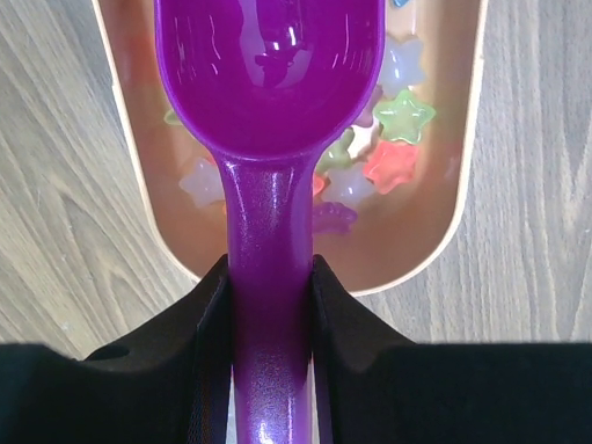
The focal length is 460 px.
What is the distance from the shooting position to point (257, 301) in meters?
0.121

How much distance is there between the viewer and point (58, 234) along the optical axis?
0.670 ft

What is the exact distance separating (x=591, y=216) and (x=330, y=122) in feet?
0.485

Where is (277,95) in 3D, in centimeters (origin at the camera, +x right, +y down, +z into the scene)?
(-0.5, -3.4, 12.1)

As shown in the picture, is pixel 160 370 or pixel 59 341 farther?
pixel 59 341

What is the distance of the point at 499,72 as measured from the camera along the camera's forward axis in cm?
16.4

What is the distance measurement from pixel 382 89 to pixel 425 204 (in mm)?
44

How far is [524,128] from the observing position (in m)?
0.176

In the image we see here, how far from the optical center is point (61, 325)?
23.5cm

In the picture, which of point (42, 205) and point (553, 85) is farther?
point (42, 205)

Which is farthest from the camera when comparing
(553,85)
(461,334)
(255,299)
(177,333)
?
(461,334)

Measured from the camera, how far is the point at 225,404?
112 mm

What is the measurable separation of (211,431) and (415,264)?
0.091m

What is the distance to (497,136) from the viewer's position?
0.178 m

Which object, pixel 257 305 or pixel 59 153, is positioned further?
pixel 59 153

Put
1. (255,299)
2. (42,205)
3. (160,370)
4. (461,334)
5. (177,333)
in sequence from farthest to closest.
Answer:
1. (461,334)
2. (42,205)
3. (255,299)
4. (177,333)
5. (160,370)

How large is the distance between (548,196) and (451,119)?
0.072 m

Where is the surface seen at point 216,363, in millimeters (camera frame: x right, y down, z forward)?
(-17, 30, 98)

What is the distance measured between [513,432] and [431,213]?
0.135 m

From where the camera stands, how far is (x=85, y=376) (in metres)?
0.043

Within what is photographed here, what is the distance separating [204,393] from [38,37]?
0.142m

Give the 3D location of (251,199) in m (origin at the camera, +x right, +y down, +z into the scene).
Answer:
(-0.011, -0.006, 0.115)

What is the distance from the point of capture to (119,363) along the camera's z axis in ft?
0.222
